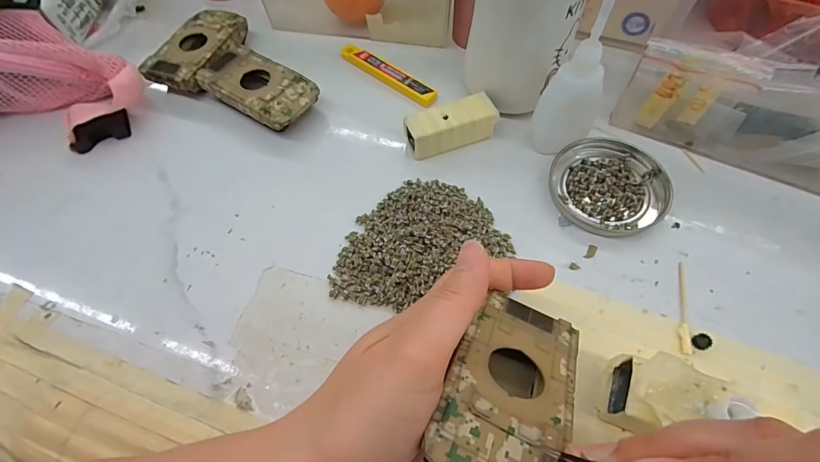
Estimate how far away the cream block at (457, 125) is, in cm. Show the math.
Opposite edges: (407, 139), (498, 110)
True size ≈ 7.2 cm
Size in pixels = sqrt((498 - 407)^2 + (139 - 110)^2) = 96 px
Focal length ≈ 400 px
Depth = focal length * true size / size in pixels = 400 * 7.2 / 96 = 30.0 cm
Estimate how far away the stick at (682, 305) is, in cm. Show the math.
Opposite edges: (678, 264), (688, 356)
True size ≈ 5.6 cm
Size in pixels = sqrt((688 - 678)^2 + (356 - 264)^2) = 93 px
Depth = focal length * true size / size in pixels = 400 * 5.6 / 93 = 24.1 cm
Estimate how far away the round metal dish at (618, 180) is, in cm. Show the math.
Opposite edges: (548, 187), (672, 187)
True size ≈ 8.8 cm
Size in pixels = 672 - 548 = 124 px
Depth = focal length * true size / size in pixels = 400 * 8.8 / 124 = 28.4 cm
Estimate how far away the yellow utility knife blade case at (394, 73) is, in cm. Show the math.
Opposite edges: (343, 46), (434, 101)
True size ≈ 9.2 cm
Size in pixels = sqrt((434 - 343)^2 + (101 - 46)^2) = 106 px
Depth = focal length * true size / size in pixels = 400 * 9.2 / 106 = 34.7 cm
